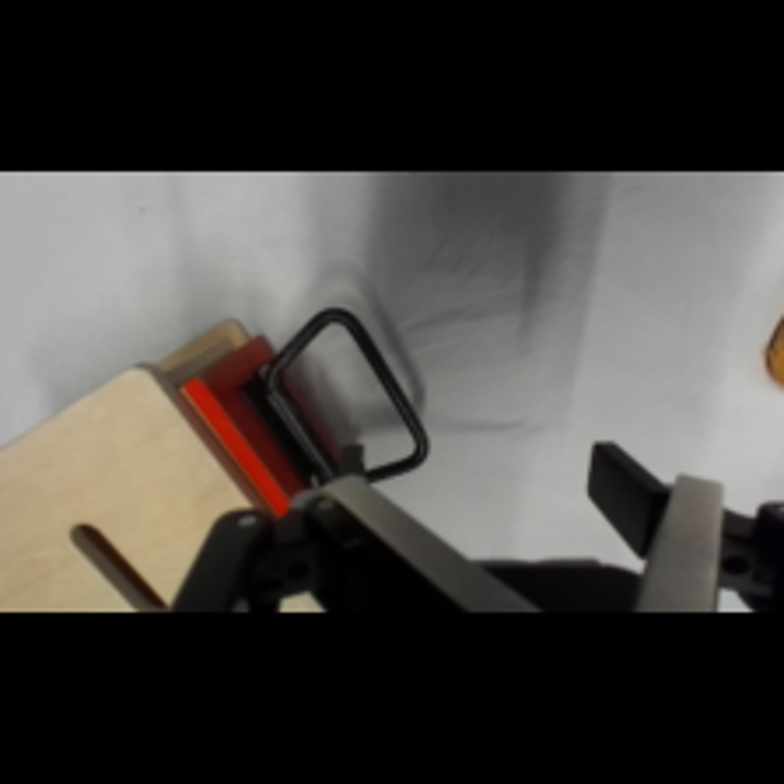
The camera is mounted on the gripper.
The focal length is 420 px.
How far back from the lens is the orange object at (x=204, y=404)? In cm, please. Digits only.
18.8
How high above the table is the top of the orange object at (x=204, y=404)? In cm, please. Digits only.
9.7
